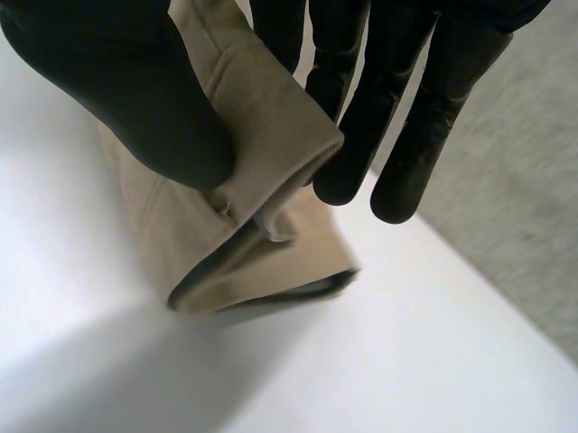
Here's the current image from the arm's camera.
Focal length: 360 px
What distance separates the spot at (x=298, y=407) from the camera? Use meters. about 0.236 meters
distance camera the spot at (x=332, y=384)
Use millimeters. about 264 millimeters
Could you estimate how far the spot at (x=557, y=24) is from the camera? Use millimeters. about 539 millimeters
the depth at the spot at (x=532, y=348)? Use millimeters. about 570 millimeters
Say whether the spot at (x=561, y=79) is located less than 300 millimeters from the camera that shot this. no
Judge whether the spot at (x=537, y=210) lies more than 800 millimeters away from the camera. no
